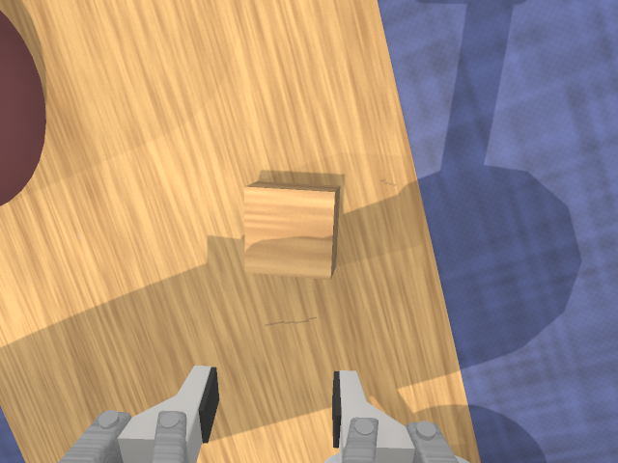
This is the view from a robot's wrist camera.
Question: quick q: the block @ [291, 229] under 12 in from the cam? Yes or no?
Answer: Yes.

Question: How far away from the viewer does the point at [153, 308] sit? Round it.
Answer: 8 in.

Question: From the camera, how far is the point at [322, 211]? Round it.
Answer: 6 in.

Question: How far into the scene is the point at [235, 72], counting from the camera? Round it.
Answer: 7 in.

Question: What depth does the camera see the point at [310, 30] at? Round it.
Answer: 7 in.

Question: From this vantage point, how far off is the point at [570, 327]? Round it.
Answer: 7 in.

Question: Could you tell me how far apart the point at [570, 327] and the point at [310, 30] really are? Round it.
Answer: 6 in.

